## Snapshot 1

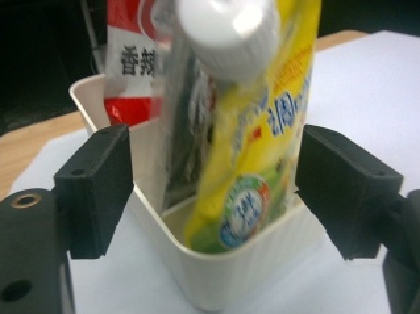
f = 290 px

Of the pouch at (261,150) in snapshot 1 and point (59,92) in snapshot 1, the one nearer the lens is the pouch at (261,150) in snapshot 1.
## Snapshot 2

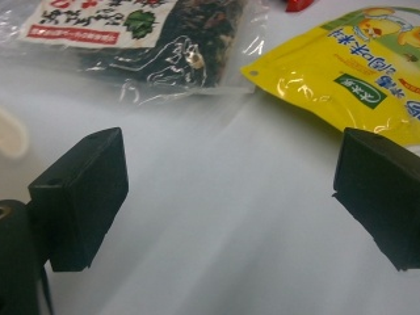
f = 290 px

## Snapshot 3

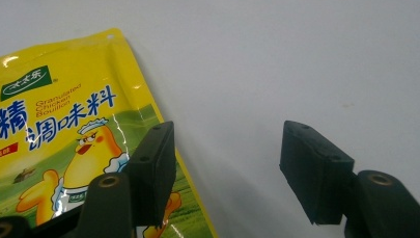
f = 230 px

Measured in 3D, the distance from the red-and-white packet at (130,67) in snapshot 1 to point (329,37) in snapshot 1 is 22.9 inches.
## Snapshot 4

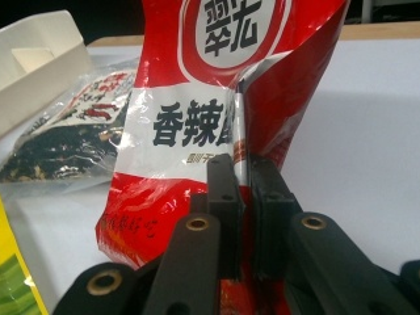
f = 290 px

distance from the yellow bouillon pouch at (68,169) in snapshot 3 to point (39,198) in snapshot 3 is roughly 0.7 inches
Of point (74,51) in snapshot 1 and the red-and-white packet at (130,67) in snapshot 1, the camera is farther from point (74,51) in snapshot 1.
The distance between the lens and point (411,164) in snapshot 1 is 11.9 inches.
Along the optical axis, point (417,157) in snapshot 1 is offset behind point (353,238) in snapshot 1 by 9.1 inches.
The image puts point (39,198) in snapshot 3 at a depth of 4.3 inches.
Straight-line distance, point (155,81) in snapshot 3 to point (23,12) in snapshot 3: 7.6 inches.
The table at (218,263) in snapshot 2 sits 5.7 inches from the camera.
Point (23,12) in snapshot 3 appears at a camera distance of 9.7 inches.
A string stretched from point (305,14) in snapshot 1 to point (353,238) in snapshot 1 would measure 4.3 inches.
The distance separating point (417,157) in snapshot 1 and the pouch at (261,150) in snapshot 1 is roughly 10.0 inches.
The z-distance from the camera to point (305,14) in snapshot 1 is 5.5 inches.
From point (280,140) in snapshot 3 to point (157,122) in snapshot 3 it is 3.1 inches.
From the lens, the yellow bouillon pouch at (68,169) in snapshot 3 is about 4.6 inches away.
